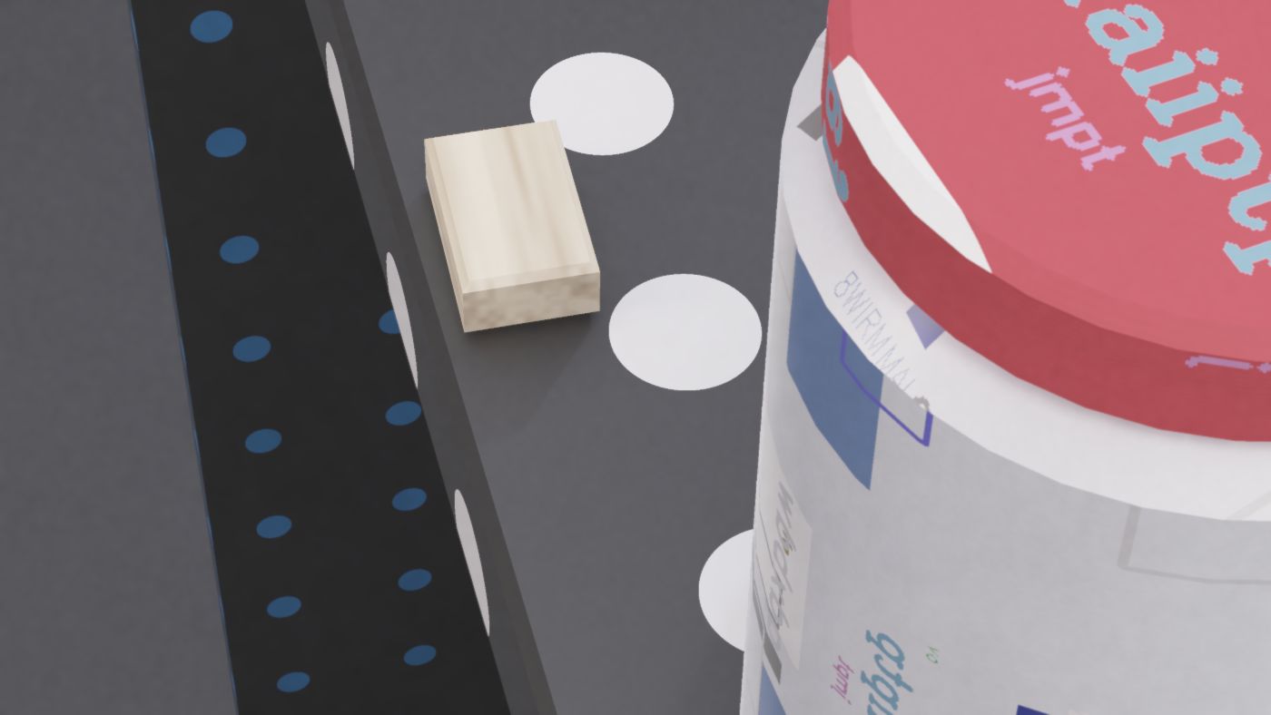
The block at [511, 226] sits 44.4 centimetres from the camera.
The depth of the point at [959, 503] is 28.8 centimetres.
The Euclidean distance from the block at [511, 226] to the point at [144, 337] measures 108.9 centimetres.
